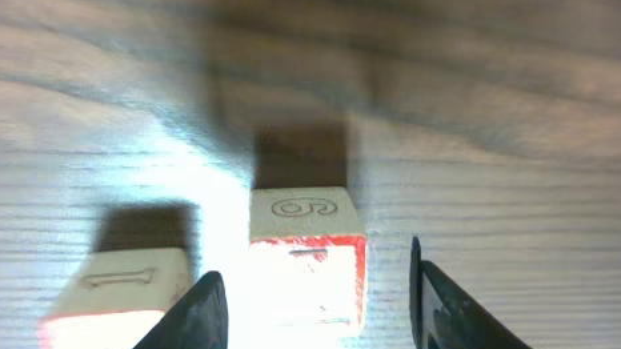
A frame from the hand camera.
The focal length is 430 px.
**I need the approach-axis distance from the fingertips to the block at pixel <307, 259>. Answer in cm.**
approximately 1.1 centimetres

